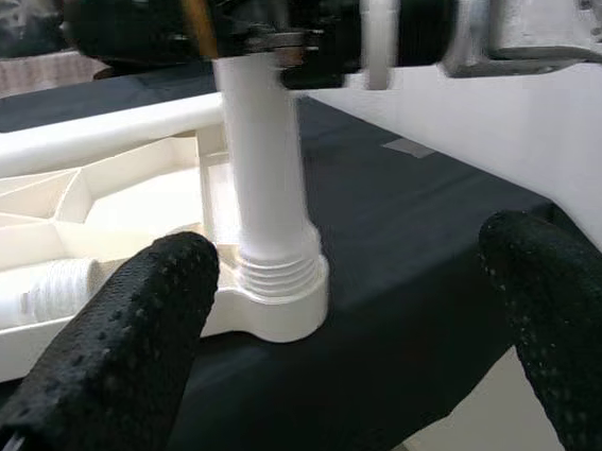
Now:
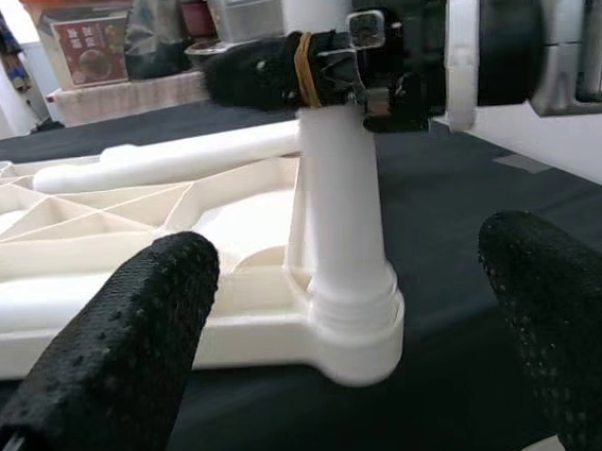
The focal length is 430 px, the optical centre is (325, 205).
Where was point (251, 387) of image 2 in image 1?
hidden
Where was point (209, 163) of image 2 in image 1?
[95, 151]
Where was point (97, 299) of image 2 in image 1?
on the gripper
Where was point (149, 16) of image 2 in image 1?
out of view
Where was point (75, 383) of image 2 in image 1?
on the gripper
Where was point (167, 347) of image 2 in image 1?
on the gripper
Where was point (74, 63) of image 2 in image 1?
out of view
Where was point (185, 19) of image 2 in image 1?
out of view
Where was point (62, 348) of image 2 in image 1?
on the gripper
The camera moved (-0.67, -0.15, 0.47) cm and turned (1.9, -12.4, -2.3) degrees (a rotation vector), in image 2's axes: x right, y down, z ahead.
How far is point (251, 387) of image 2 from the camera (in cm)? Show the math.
Same point in image 1: hidden, so can't triangulate
Estimated depth: about 22.3 cm
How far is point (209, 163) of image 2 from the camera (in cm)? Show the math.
Same point in image 1: (95, 151)
Lens distortion: small
With the camera's turn undone = (95, 151) rotated by (-1.9, 12.4, 2.3) degrees = (206, 163)
Parallax in x = 206 - 209 = -3 px, too small to triangulate
Estimated depth: about 46.9 cm
